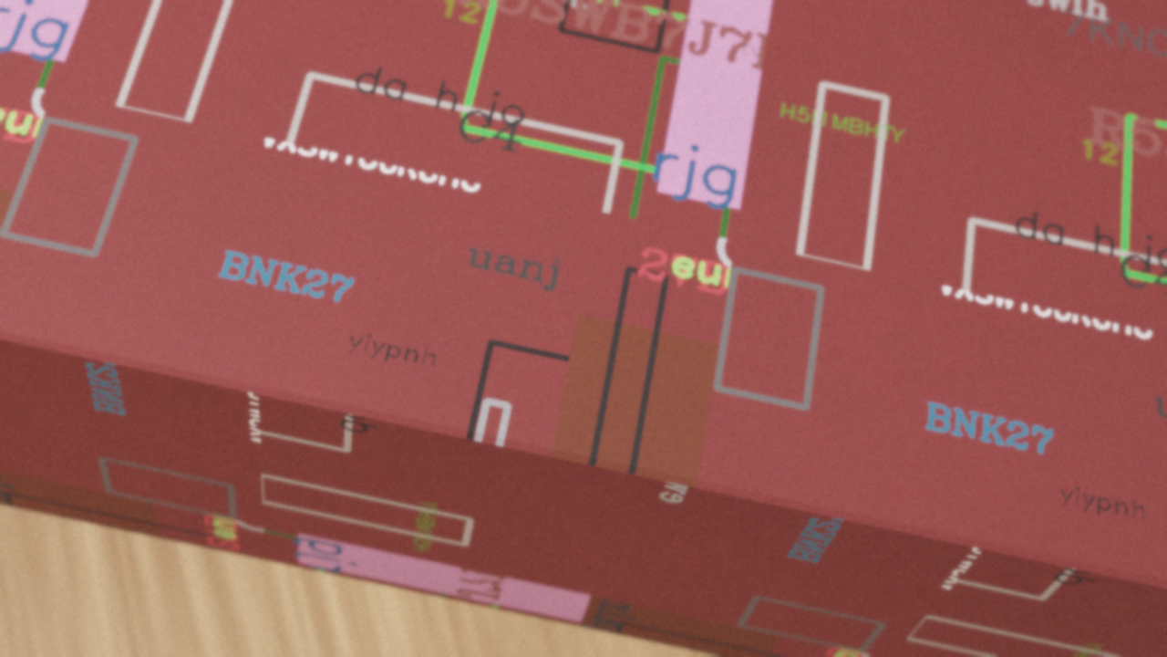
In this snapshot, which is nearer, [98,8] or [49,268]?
[49,268]

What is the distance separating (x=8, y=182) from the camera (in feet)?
0.83

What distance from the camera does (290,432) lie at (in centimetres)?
25.1

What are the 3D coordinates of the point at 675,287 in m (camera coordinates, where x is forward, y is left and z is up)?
(0.258, -0.013, 0.006)

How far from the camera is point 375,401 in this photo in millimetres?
244

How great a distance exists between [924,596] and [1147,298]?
0.173ft

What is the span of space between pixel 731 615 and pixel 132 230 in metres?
0.10

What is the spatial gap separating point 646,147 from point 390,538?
69 mm

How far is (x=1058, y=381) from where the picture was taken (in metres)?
0.26

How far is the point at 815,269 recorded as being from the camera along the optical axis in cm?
26.2

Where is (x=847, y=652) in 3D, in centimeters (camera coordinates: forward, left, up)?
(28.6, -4.0, -4.9)

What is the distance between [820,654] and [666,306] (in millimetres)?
67

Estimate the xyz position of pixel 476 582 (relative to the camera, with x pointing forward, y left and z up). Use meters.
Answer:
(0.287, 0.016, -0.039)

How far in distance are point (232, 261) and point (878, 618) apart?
0.345ft

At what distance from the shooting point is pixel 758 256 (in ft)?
0.86

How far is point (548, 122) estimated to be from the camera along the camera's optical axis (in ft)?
0.88

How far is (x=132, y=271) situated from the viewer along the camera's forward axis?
24.8 cm

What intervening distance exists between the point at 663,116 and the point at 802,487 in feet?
0.20

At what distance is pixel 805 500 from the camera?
9.66 inches

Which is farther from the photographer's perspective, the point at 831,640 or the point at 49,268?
the point at 831,640
